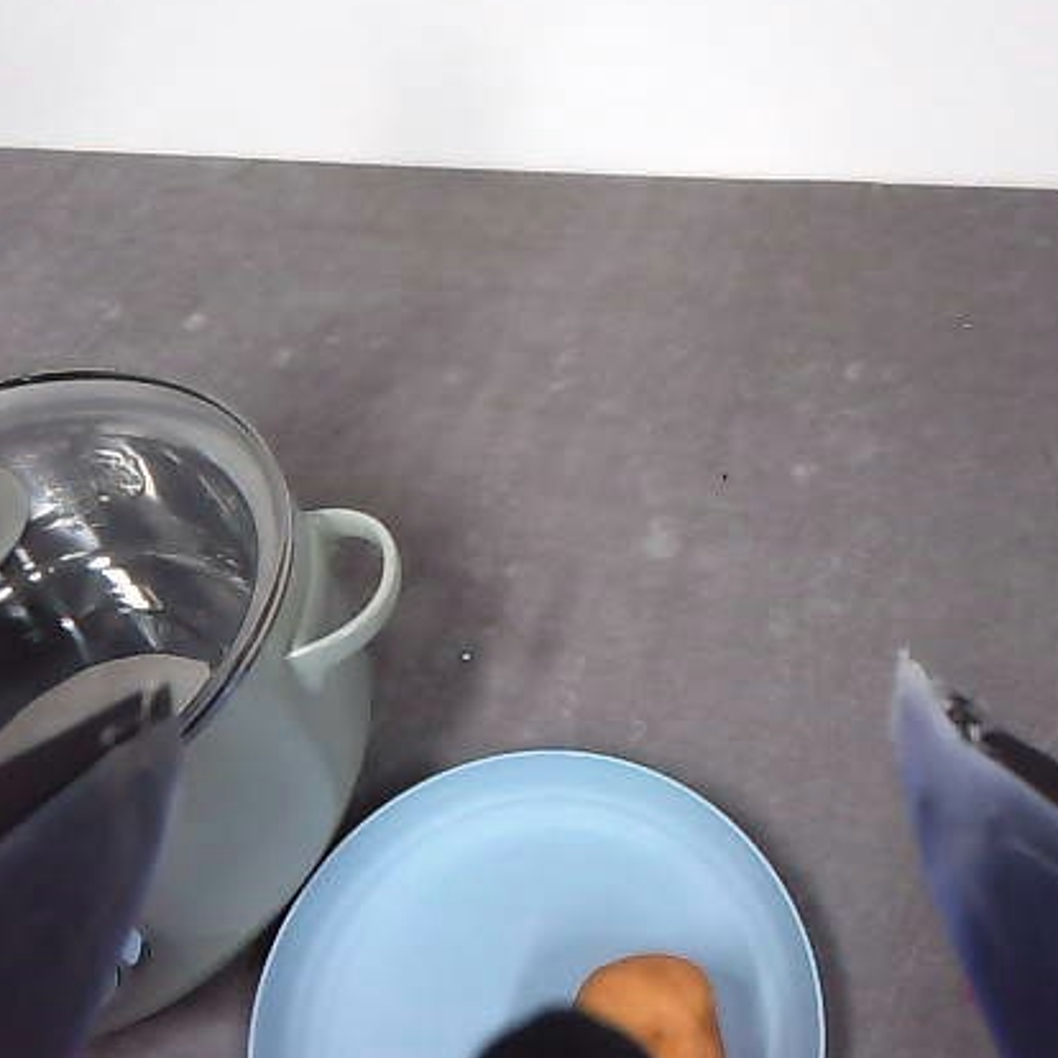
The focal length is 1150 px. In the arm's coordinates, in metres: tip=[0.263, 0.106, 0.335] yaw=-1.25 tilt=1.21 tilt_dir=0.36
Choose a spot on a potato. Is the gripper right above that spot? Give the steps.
Potato: pixel (655, 1008)
Spot straight below the gripper: below the picture
Gap right in the picture ~ 0.014 m
Gap up in the picture ~ 0.082 m
Picture right, in the arm's axes = (cos(yaw), sin(yaw)) = (cos(-1.25), sin(-1.25)) = (0.315, -0.949)
Picture up, in the arm's axes = (-sin(yaw), cos(yaw)) = (0.949, 0.315)
Move = gap right * picture right + gap up * picture up = 0.014 * (0.315, -0.949) + 0.082 * (0.949, 0.315) = (0.082, 0.013) m
New position = tip + move = (0.263, 0.106) + (0.082, 0.013) = (0.345, 0.119) m
Distance to move = sqrt(0.082**2 + 0.013**2) = 0.083 m
Lined up (within 0.02 m)? 0.083 >= 0.02, so no
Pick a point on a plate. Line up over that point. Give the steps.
Plate: pixel (474, 903)
Spot straight below the gripper: below the picture
Gap right in the picture ~ -0.055 m
Gap up in the picture ~ 0.147 m
Picture right, in the arm's axes = (cos(yaw), sin(yaw)) = (cos(-1.25), sin(-1.25)) = (0.315, -0.949)
Picture up, in the arm's axes = (-sin(yaw), cos(yaw)) = (0.949, 0.315)
Move = gap right * picture right + gap up * picture up = -0.055 * (0.315, -0.949) + 0.147 * (0.949, 0.315) = (0.122, 0.099) m
New position = tip + move = (0.263, 0.106) + (0.122, 0.099) = (0.385, 0.205) m
Distance to move = sqrt(0.122**2 + 0.099**2) = 0.157 m
Lined up before the move (within 0.02 m)? 0.157 >= 0.02, so no
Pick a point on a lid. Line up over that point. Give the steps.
Lid: pixel (90, 573)
Spot straight below the gripper: below the picture
Gap right in the picture ~ -0.228 m
Gap up in the picture ~ 0.282 m
Picture right, in the arm's axes = (cos(yaw), sin(yaw)) = (cos(-1.25), sin(-1.25)) = (0.315, -0.949)
Picture up, in the arm's axes = (-sin(yaw), cos(yaw)) = (0.949, 0.315)
Move = gap right * picture right + gap up * picture up = -0.228 * (0.315, -0.949) + 0.282 * (0.949, 0.315) = (0.196, 0.305) m
New position = tip + move = (0.263, 0.106) + (0.196, 0.305) = (0.459, 0.411) m
Distance to move = sqrt(0.196**2 + 0.305**2) = 0.363 m
Lined up before the move (within 0.02 m)? 0.363 >= 0.02, so no
